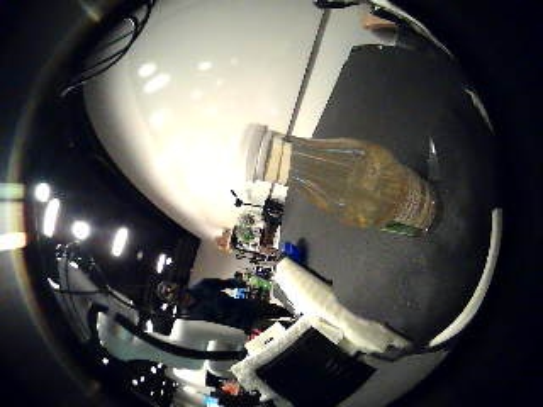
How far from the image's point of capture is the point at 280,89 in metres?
0.538

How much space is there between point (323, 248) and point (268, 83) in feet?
2.551

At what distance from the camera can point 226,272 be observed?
476.9cm

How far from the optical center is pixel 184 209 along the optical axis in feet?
7.695

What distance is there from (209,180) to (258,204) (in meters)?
0.658

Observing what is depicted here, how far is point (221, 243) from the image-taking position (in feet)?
7.994

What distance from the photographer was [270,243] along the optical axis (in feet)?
5.304

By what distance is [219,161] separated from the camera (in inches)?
43.94

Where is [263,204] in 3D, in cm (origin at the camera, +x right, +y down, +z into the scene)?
(-7.1, 4.5, 161.1)

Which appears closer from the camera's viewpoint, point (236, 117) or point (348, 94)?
point (348, 94)

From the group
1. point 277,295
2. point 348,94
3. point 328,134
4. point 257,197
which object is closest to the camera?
point 348,94

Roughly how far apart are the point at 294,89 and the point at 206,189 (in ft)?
4.760

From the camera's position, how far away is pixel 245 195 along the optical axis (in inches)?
60.18

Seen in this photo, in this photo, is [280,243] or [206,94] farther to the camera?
[280,243]

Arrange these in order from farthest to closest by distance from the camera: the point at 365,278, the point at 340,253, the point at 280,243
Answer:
the point at 280,243, the point at 340,253, the point at 365,278

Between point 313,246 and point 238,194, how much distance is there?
123.9 centimetres

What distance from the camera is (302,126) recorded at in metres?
0.708

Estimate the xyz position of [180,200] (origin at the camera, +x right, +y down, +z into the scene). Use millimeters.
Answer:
(-1577, 3, 2032)

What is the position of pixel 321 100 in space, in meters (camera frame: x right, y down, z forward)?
(0.271, -0.523, 0.543)

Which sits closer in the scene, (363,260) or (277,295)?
(363,260)

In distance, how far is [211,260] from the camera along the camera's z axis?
4.918 m

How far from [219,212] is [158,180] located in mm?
1123

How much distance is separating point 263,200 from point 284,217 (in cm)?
53.6
